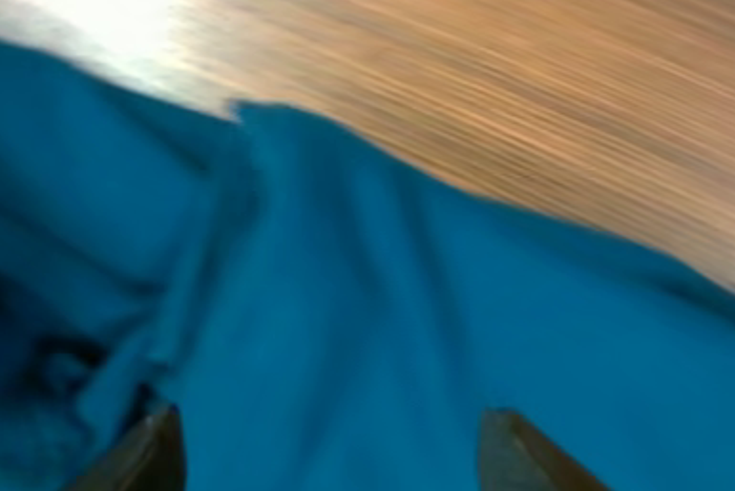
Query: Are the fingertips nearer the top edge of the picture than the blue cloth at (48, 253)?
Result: no
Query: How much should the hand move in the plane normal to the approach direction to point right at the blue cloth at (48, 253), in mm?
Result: left by 115; down by 43
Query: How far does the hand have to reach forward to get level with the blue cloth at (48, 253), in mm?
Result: 135
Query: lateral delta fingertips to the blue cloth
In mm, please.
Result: left by 115
